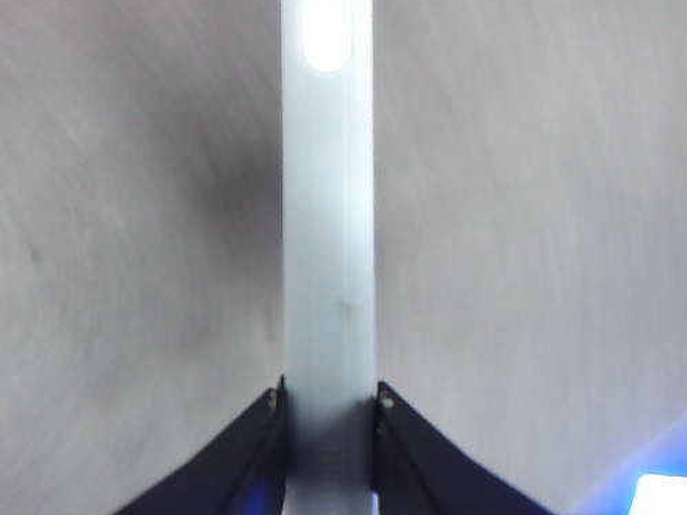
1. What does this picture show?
A long, pale, smooth bar runs up the photo between two dark gripper jaws, in front of a blurry grey background.
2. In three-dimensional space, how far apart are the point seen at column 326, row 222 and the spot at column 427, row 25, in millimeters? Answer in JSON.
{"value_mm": 259}
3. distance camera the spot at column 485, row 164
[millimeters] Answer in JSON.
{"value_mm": 324}
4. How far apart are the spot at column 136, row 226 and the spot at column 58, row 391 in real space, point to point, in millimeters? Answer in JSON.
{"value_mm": 89}
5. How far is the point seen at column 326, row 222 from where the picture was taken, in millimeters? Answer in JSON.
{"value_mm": 115}
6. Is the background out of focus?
Yes, the background is blurry.
